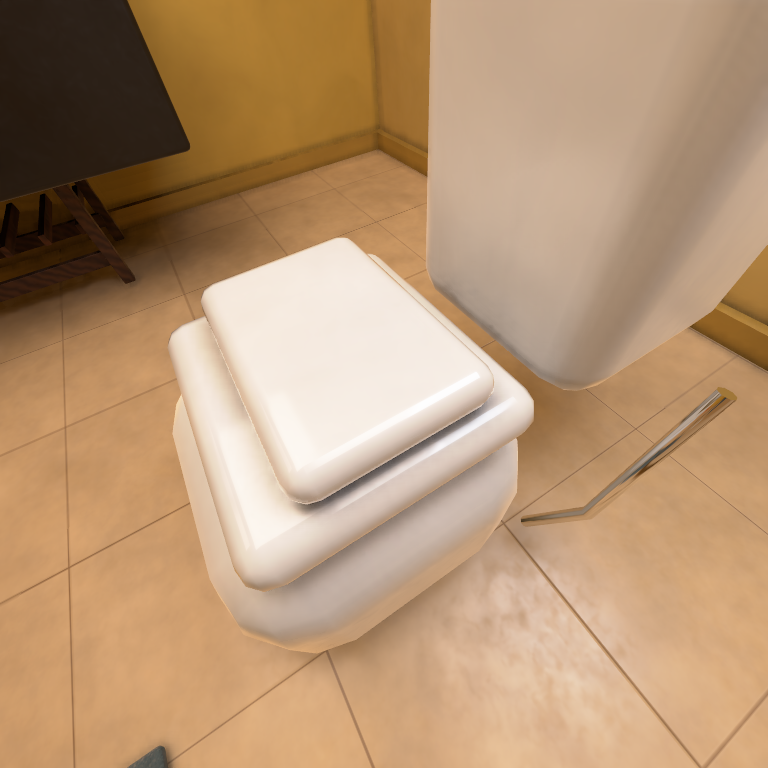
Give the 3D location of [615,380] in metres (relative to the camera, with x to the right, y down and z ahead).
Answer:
(0.668, -0.010, 1.041)

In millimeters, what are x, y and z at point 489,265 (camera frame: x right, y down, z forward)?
(160, -179, 546)

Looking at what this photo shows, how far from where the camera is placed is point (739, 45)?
0.806 ft

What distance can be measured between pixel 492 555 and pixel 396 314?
0.608m

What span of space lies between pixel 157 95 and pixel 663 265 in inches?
53.48

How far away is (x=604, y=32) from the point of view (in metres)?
0.296

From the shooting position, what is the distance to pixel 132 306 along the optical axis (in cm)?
143.1

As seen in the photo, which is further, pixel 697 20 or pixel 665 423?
pixel 665 423

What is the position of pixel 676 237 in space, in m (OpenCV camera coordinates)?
(0.282, -0.141, 0.348)

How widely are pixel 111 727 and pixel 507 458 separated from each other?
0.858 metres

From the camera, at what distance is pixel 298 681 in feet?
2.216

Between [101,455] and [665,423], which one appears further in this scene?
[101,455]

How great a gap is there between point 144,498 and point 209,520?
588mm

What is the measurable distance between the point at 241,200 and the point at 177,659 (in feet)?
6.548

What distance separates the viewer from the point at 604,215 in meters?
0.364

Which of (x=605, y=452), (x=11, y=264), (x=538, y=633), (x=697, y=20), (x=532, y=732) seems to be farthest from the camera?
(x=11, y=264)

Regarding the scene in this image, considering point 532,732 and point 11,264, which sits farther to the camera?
point 11,264

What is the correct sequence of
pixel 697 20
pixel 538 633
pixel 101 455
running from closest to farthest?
pixel 697 20
pixel 538 633
pixel 101 455

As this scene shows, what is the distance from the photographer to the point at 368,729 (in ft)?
2.061

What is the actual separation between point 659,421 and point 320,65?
2.214 metres

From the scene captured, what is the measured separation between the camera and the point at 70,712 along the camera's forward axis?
672 millimetres

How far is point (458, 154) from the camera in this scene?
49.8cm

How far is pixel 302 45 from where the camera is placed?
1.760m
